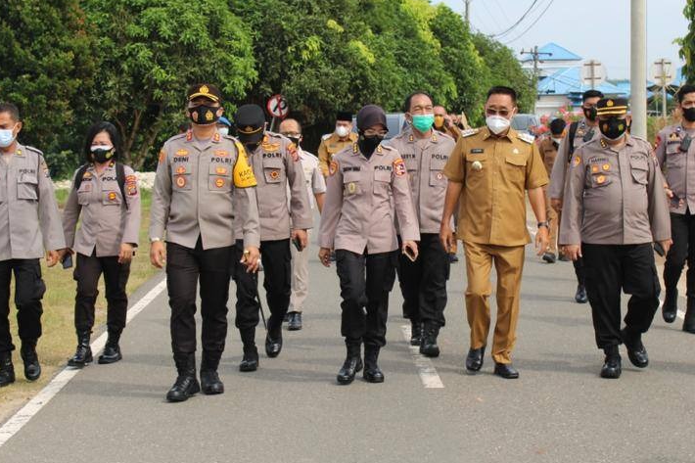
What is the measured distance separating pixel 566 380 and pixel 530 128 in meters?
26.5

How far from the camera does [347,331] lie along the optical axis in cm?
845

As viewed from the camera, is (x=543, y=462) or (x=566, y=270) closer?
(x=543, y=462)

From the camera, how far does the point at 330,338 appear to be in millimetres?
10451

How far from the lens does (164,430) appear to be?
710 cm

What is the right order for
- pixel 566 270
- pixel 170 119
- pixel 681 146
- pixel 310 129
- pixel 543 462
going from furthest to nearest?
pixel 310 129 > pixel 170 119 > pixel 566 270 > pixel 681 146 > pixel 543 462

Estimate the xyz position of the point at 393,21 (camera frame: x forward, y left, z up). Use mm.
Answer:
(66951, -2496, 11537)

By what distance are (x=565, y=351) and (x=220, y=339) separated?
297 cm

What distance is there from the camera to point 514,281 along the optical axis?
28.1 feet

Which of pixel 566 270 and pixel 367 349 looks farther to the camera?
pixel 566 270

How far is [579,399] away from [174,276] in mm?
2715

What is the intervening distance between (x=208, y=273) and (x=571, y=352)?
3.17 meters

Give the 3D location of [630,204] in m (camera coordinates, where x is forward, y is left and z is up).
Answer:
(8.52, -1.99, 0.19)

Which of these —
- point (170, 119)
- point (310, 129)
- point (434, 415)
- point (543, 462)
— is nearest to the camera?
point (543, 462)

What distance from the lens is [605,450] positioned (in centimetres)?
649

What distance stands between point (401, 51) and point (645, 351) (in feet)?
191

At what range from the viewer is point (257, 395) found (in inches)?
318

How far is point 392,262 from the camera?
342 inches

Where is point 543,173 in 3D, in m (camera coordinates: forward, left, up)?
(8.60, -1.38, 0.41)

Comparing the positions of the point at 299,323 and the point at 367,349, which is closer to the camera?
the point at 367,349

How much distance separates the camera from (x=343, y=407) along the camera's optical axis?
7643mm

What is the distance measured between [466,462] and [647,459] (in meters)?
0.94

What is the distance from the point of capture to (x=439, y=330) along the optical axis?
9879mm
